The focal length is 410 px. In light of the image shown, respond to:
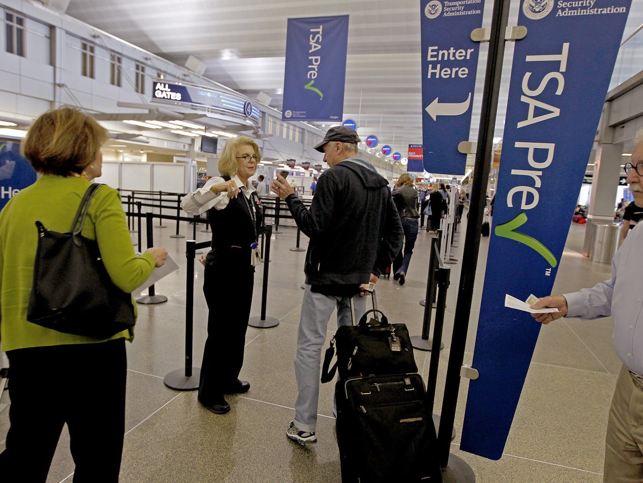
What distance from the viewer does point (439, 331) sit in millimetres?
2273

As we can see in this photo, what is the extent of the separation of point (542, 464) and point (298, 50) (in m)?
7.79

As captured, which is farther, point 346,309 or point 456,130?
point 346,309

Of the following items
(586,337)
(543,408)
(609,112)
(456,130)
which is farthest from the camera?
(609,112)

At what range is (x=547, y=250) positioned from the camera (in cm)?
195

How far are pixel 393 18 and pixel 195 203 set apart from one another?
12.7 meters

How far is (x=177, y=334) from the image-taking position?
4137 millimetres

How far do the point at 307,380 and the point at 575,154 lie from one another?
5.94 ft

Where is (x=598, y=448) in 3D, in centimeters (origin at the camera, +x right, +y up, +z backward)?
(177, -132, -265)

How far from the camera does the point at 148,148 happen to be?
22181mm

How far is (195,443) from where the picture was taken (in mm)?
2459

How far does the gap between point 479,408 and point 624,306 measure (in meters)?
0.97

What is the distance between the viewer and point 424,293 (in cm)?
643

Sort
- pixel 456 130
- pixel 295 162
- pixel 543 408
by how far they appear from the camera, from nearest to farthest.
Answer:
1. pixel 456 130
2. pixel 543 408
3. pixel 295 162

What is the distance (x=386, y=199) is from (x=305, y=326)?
93cm

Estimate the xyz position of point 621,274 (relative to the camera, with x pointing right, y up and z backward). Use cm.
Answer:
(112, -12, -155)

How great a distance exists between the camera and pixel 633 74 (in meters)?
9.56

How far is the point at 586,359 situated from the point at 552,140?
10.7ft

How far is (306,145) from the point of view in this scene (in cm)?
3777

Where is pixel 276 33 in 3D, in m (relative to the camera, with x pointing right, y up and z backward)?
(-1.64, 7.49, -14.80)

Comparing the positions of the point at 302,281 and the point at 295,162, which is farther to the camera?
the point at 295,162

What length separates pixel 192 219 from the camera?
4493 millimetres

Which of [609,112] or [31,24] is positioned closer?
[609,112]
